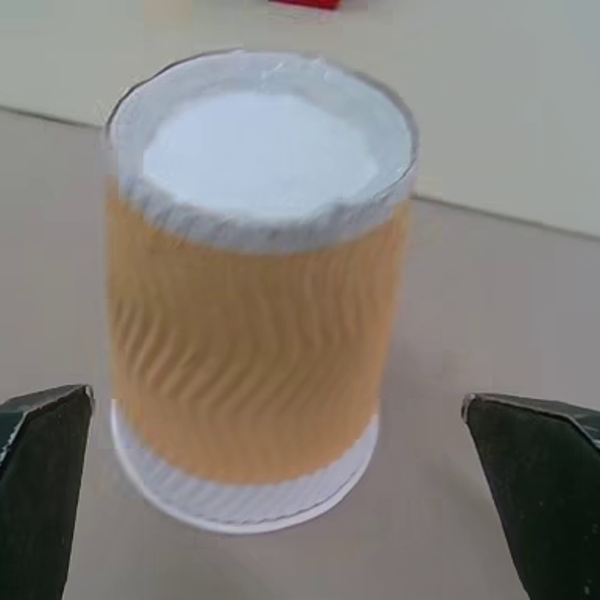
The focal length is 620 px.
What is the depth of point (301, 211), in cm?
10.6
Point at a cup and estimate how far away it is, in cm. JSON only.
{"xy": [262, 175], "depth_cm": 11.2}
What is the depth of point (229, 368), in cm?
11.9
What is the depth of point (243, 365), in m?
0.12
